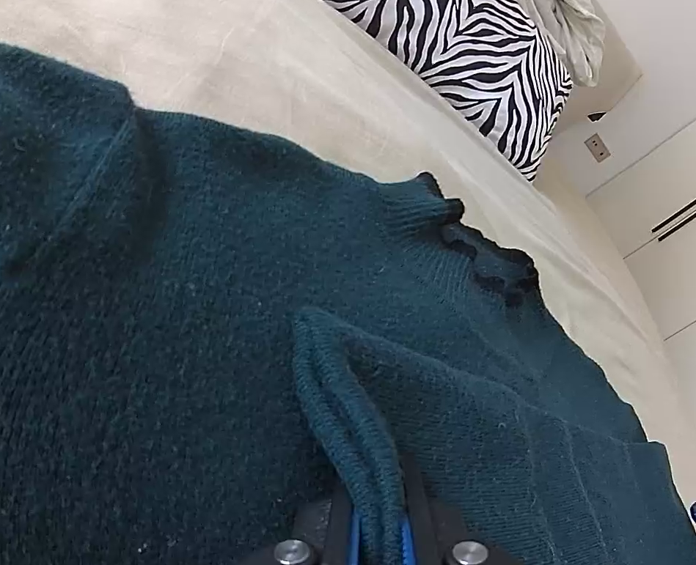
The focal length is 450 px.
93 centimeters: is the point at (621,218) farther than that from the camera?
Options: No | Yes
Yes
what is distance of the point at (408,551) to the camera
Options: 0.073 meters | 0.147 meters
0.073 meters
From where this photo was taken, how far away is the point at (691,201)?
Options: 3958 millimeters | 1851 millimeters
1851 millimeters
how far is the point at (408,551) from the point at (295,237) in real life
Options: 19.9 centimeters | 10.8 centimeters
10.8 centimeters
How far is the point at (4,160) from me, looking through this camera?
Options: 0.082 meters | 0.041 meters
0.082 meters
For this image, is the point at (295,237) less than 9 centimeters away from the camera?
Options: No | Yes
No
